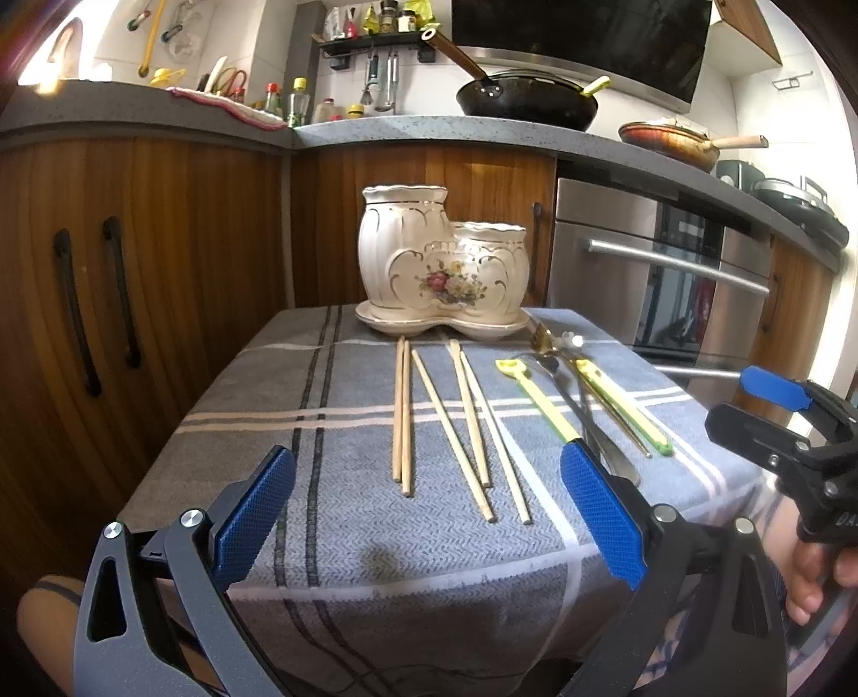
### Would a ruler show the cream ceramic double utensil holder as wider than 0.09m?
yes

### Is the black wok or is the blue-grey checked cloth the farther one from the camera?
the black wok

